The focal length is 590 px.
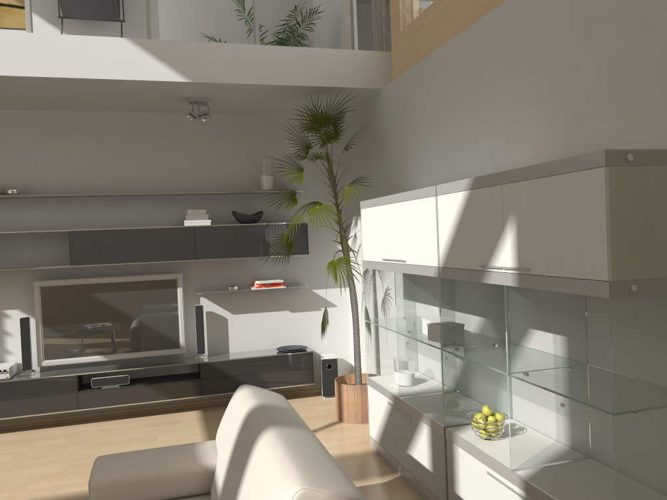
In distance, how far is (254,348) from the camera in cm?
561

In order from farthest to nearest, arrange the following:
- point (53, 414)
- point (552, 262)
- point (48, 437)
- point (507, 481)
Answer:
point (53, 414) > point (48, 437) > point (507, 481) > point (552, 262)

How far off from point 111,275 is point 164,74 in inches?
75.8

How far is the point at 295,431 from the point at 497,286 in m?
1.50

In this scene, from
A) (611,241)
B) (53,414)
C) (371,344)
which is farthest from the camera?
(53,414)

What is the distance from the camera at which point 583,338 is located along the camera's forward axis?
2562mm

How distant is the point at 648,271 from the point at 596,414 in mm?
899

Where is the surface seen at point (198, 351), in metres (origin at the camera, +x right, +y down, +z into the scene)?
(-1.22, 0.92, 5.34)

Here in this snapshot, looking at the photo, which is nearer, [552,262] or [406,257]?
[552,262]

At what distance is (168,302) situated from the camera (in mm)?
5307

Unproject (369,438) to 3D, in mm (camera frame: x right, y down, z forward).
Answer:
(265, 1406, 4390)

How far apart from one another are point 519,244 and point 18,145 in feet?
14.6

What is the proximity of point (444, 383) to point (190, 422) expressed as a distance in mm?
2718

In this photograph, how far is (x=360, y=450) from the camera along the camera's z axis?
13.6 feet

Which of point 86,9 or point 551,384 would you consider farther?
point 86,9

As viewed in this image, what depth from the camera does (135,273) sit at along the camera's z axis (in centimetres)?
531

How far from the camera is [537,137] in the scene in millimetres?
2847

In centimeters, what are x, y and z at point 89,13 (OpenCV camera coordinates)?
(-203, -196, 490)

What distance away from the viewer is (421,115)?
13.4 feet

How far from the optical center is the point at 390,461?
151 inches

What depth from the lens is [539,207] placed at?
221 centimetres

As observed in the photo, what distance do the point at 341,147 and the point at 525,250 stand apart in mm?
3735
